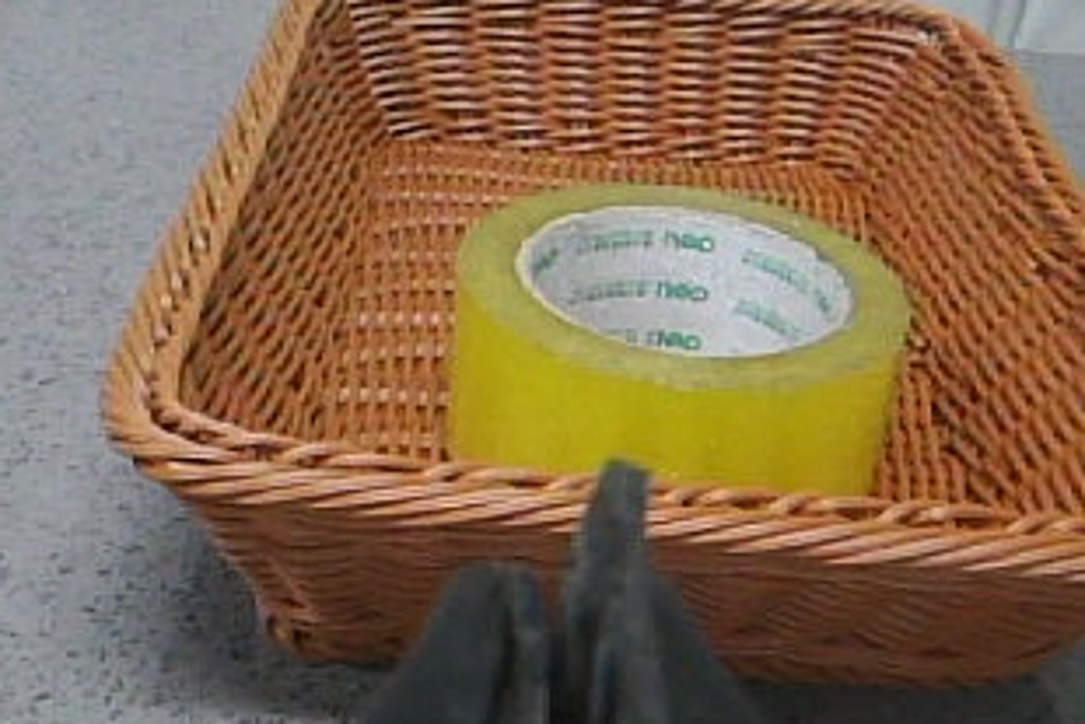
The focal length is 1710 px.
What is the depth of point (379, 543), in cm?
33.3
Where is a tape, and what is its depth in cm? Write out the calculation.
Position in the image: (747, 365)
Opposite edges: (457, 315), (900, 351)
Apparent span = √((900 − 457)² + (351 − 315)²) = 444 px
True span ≈ 10.2 cm
Distance from the camera = focal length × true span ÷ apparent span = 1710 × 10.2 ÷ 444 = 39.3 cm
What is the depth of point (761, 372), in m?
0.378
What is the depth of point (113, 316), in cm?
50.4
